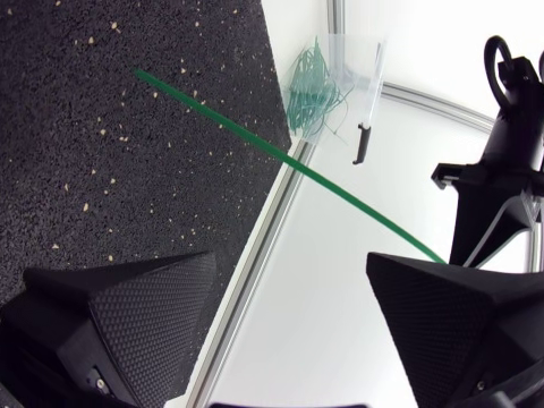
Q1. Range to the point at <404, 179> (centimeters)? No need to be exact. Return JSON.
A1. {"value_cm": 62}

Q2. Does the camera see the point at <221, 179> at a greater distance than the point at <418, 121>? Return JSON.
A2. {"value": false}

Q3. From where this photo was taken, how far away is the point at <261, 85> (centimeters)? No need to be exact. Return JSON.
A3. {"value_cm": 36}

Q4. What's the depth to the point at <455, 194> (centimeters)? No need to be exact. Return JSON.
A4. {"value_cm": 57}

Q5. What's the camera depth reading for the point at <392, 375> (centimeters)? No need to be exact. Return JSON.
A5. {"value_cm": 45}

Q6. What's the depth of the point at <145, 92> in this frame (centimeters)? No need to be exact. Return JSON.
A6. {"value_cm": 18}

